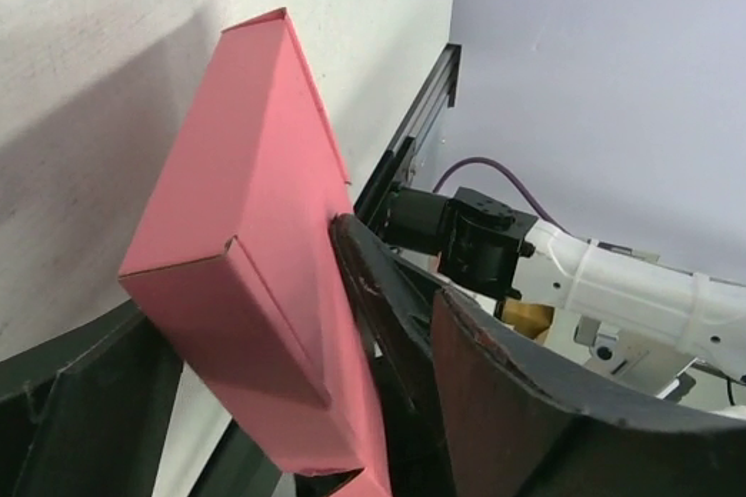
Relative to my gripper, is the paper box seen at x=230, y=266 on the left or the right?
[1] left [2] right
1
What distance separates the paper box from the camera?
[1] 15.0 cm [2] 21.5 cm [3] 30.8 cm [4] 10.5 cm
4
